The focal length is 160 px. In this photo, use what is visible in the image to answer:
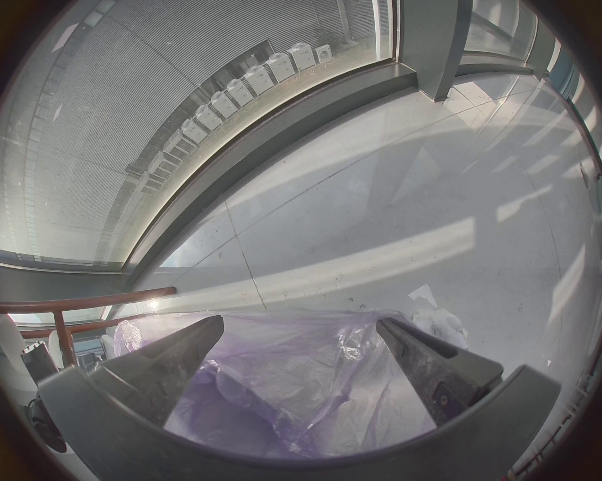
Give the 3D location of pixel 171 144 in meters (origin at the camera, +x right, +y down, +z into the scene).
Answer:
(-0.322, -0.244, 0.298)

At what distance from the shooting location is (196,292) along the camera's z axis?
41.6 centimetres

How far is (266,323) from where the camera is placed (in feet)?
1.112

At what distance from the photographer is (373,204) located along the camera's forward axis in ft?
0.992

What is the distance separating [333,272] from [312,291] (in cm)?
5.8

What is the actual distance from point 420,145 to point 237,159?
436mm

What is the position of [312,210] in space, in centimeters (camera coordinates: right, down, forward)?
(2.5, -6.6, 33.8)

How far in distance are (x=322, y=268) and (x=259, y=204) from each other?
0.690ft

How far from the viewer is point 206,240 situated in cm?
42.1

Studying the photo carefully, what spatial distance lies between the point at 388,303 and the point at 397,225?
149mm

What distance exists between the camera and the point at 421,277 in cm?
25.9

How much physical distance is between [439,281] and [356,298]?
17.0cm

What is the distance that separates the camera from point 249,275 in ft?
1.202

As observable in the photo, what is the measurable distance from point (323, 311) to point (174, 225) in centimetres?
50.3

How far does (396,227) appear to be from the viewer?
0.934ft

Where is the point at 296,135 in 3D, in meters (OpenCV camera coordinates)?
(-0.010, -0.265, 0.356)

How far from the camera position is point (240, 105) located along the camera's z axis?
11.88 inches

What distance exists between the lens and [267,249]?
359 millimetres

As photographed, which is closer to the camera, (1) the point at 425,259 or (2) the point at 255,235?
(1) the point at 425,259

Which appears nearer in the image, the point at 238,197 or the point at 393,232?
the point at 393,232

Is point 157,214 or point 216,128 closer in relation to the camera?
point 216,128
